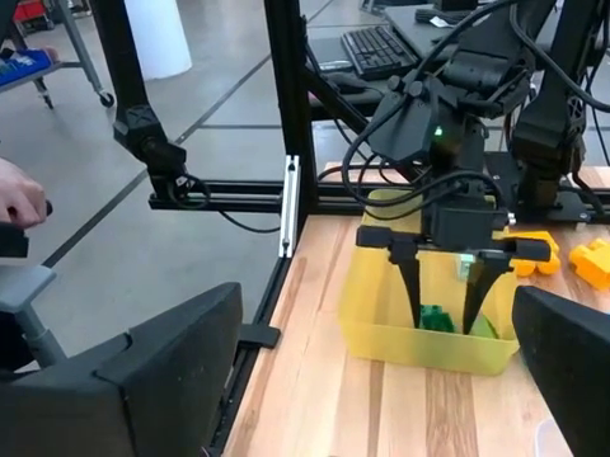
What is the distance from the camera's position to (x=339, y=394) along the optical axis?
41.8cm

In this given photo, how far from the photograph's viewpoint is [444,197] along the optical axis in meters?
0.367

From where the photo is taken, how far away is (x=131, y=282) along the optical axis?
1.935 meters

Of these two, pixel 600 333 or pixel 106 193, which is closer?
pixel 600 333

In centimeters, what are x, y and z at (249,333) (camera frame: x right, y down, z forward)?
(-6.3, 12.1, 48.5)

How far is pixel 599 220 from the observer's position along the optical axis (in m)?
0.575

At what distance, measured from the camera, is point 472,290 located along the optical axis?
1.273 ft

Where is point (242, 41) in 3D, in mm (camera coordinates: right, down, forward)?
(-768, -2327, 5208)

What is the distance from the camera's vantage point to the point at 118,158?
3.027 metres

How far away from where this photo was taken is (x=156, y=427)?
70mm

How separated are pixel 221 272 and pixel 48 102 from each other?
10.040ft

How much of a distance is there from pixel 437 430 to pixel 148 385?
380 millimetres

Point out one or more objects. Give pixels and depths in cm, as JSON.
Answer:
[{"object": "tray", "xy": [417, 343], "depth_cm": 40.4}]

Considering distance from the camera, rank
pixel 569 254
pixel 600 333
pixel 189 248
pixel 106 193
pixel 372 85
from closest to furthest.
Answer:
1. pixel 600 333
2. pixel 569 254
3. pixel 372 85
4. pixel 189 248
5. pixel 106 193

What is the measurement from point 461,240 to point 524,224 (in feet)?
1.000

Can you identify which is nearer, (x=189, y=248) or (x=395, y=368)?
(x=395, y=368)

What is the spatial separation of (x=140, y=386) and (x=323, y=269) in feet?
1.676

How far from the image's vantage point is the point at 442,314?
17.65 inches
